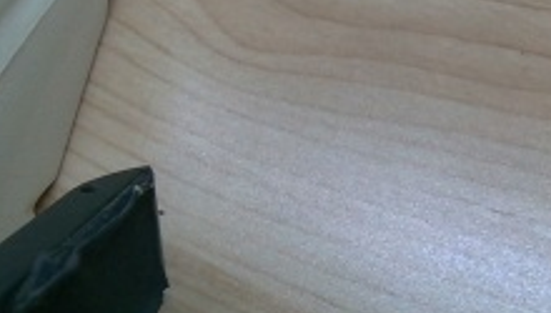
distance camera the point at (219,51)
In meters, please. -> ~0.137 meters
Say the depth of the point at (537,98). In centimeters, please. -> ~11.6 centimeters
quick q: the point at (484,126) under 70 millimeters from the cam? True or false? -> false
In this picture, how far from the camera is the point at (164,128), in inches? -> ~5.1 inches
